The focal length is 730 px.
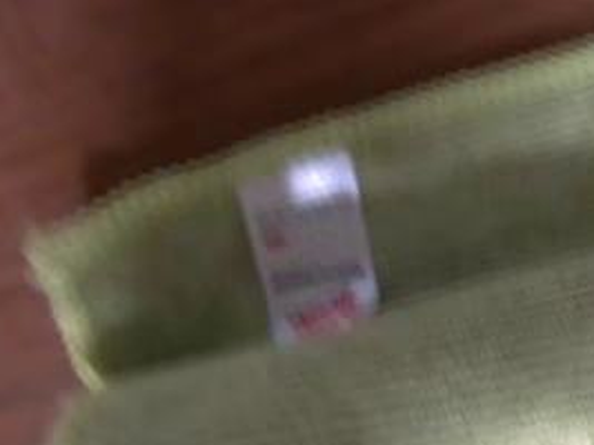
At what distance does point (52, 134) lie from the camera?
138mm

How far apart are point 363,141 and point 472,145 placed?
2.0 centimetres

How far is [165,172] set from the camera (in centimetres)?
13.7

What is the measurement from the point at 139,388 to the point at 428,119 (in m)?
0.069

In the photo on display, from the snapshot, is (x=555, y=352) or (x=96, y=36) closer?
(x=555, y=352)

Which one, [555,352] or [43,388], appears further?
[43,388]

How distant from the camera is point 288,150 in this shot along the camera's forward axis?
5.21 inches

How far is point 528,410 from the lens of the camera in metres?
0.103

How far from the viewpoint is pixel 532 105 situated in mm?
131

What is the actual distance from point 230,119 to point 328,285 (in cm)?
3.5

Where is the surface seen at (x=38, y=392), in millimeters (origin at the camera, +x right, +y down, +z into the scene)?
(-50, 33, 142)

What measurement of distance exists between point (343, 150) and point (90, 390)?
0.063 metres

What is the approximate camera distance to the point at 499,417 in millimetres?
103

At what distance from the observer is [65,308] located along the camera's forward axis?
0.414 feet

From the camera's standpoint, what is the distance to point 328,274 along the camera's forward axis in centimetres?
13.5

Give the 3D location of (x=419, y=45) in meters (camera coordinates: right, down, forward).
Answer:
(0.022, -0.031, 0.132)

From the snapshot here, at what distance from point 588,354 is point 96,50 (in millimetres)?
99

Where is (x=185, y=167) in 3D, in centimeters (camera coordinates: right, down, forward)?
(-2.0, -1.0, 13.6)

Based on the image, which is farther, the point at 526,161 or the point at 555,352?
the point at 526,161

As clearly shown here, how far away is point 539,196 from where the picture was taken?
0.432 feet
